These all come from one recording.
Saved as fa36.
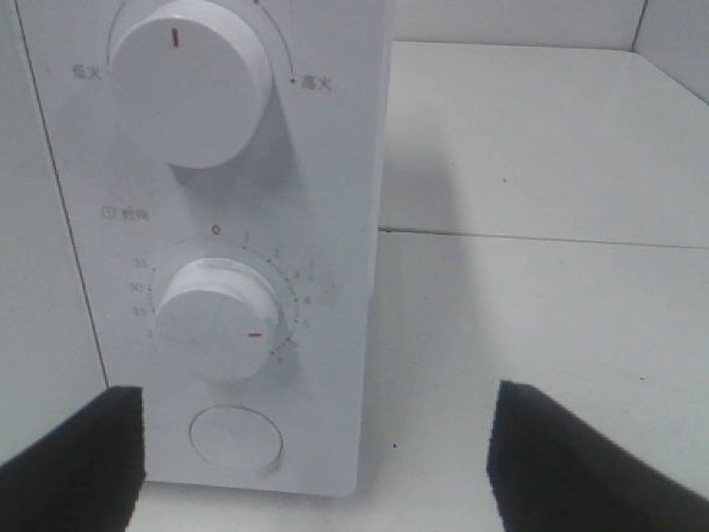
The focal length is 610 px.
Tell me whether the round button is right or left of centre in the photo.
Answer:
left
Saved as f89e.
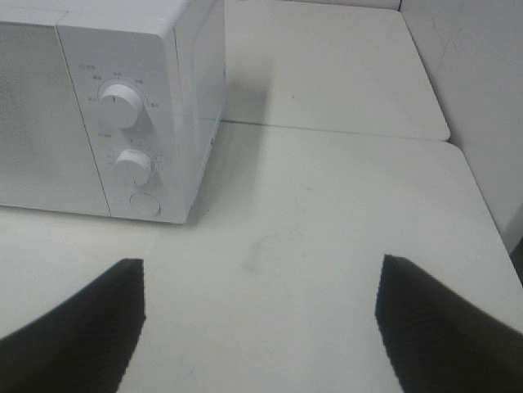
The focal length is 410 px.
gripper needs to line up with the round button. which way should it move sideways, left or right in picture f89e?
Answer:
left
